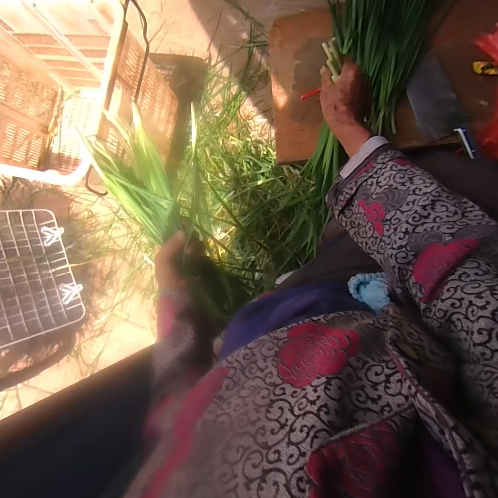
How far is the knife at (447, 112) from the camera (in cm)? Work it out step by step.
Opposite edges: (422, 58), (474, 158)
True size across the line of sight ≈ 22.4 cm
Size in pixels = √((474 − 422)² + (158 − 58)²) = 113 px
Focal length ≈ 260 px
Depth = focal length × true size ÷ size in pixels = 260 × 22.4 ÷ 113 = 51.5 cm
